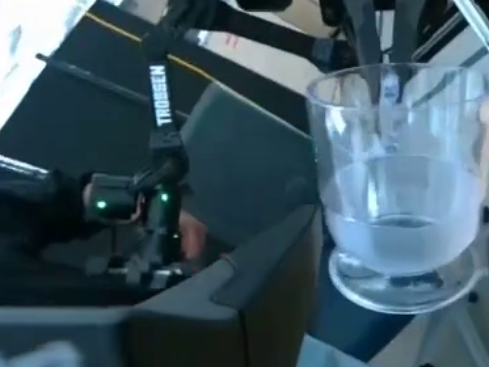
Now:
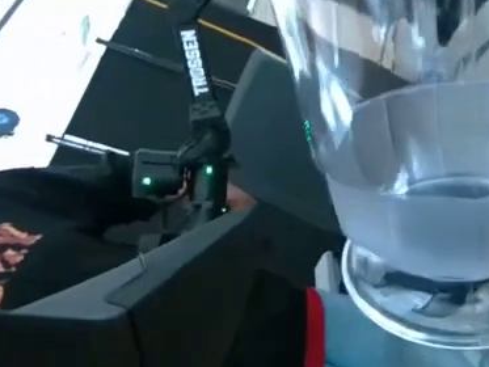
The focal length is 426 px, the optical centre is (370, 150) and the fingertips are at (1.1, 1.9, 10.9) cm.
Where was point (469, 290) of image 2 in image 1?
[410, 280]
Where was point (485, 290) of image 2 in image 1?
[418, 279]
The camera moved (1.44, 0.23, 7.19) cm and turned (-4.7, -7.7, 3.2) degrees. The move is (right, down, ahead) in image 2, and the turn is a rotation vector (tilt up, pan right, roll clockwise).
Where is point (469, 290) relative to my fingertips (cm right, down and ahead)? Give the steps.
In image 1: (410, 280)
Lens distortion: small
Without the rotation = (410, 280) rotated by (4.7, 7.7, -3.2) degrees = (474, 241)
Shift in y = 241 - 290 = -49 px
Pixels from centre = 241 - 150 = 91 px
Depth = (focal length · move down - pixels from centre · move ahead) / shift = (426 · 0.23 - 91 · 7.19) / (-49) = (97.98 - 654.29) / (-49) = -556.31 / (-49) = 11.4 cm
Right of the camera = (x - centre x) · depth / focal length = (469 - 370) · 11.4 / 426 = 2.6 cm
Down from the camera = (y - centre y) · depth / focal length = (290 - 150) · 11.4 / 426 = 3.7 cm
From the fingertips = (right, down, depth) - fingertips = (2.6, 3.7, 11.4) - (1.1, 1.9, 10.9) = (1.5, 1.8, 0.5) cm
Between the fingers? no
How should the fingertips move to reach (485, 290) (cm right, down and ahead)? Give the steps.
In image 1: (418, 279)
Lens distortion: small
Without the rotation = (418, 279) rotated by (4.7, 7.7, -3.2) degrees = (482, 240)
Shift in y = 240 - 290 = -50 px
Pixels from centre = 240 - 150 = 90 px
Depth = (focal length · move down - pixels from centre · move ahead) / shift = (426 · 0.23 - 90 · 7.19) / (-50) = (97.98 - 647.1) / (-50) = -549.12 / (-50) = 11.0 cm
Right of the camera = (x - centre x) · depth / focal length = (485 - 370) · 11.0 / 426 = 3.0 cm
Down from the camera = (y - centre y) · depth / focal length = (290 - 150) · 11.0 / 426 = 3.6 cm
From the fingertips = (right, down, depth) - fingertips = (3.0, 3.6, 11.0) - (1.1, 1.9, 10.9) = (1.9, 1.7, 0.1) cm
Between the fingers? maybe
